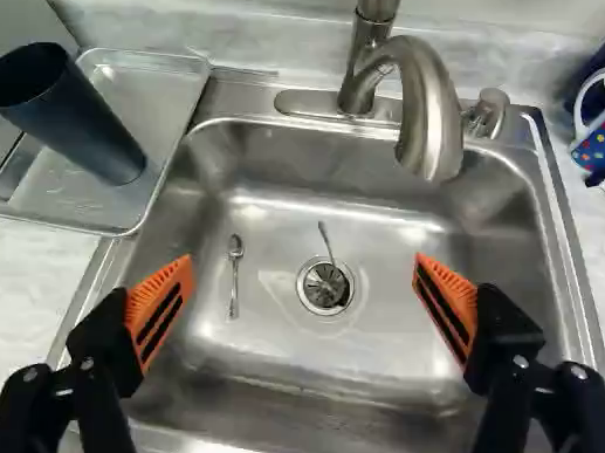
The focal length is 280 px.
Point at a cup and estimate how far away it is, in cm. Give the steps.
Pixel: (74, 121)
Opposite edges: (47, 145), (91, 83)
Size in pixels = √((91 - 47)² + (145 - 83)²) = 76 px
True size ≈ 8.3 cm
Depth = focal length · true size / size in pixels = 280 · 8.3 / 76 = 30.6 cm
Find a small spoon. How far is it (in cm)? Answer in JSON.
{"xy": [234, 274], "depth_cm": 55.4}
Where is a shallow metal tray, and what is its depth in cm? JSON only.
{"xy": [116, 212], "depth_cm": 38.1}
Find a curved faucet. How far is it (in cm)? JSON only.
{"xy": [431, 110], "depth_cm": 20.6}
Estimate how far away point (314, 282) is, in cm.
55.7
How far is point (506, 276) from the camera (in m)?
0.423
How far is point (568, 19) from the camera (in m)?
0.390
